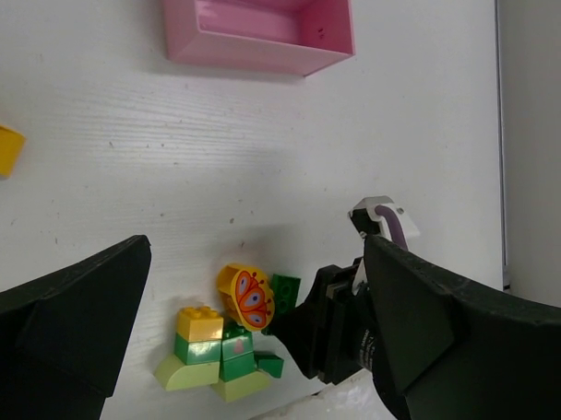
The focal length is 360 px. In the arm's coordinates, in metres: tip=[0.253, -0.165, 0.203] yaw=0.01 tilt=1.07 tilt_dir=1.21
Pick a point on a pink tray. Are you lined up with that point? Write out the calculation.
Pink tray: at (264, 24)
Spot straight below the gripper: (139, 236)
Gap right in the picture ~ 0.122 m
Gap up in the picture ~ 0.223 m
Picture right, in the arm's axes = (cos(yaw), sin(yaw)) = (cos(0.01), sin(0.01)) = (1.000, 0.010)
Picture up, in the arm's axes = (-sin(yaw), cos(yaw)) = (-0.010, 1.000)
Move = gap right * picture right + gap up * picture up = 0.122 * (1.000, 0.010) + 0.223 * (-0.010, 1.000) = (0.120, 0.224) m
Goal = tip + move = (0.253, -0.165) + (0.120, 0.224) = (0.373, 0.059) m
Distance to move = sqrt(0.120**2 + 0.224**2) = 0.254 m
Lined up (within 0.02 m)? 0.254 >= 0.02, so no
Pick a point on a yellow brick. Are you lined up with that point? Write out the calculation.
Yellow brick: at (198, 323)
Spot straight below the gripper: (139, 236)
Gap right in the picture ~ 0.044 m
Gap up in the picture ~ -0.075 m
Picture right, in the arm's axes = (cos(yaw), sin(yaw)) = (cos(0.01), sin(0.01)) = (1.000, 0.010)
Picture up, in the arm's axes = (-sin(yaw), cos(yaw)) = (-0.010, 1.000)
Move = gap right * picture right + gap up * picture up = 0.044 * (1.000, 0.010) + (-0.075) * (-0.010, 1.000) = (0.045, -0.075) m
Goal = tip + move = (0.253, -0.165) + (0.045, -0.075) = (0.298, -0.240) m
Distance to move = sqrt(0.045**2 + (-0.075)**2) = 0.087 m
Lined up (within 0.02 m)? 0.087 >= 0.02, so no
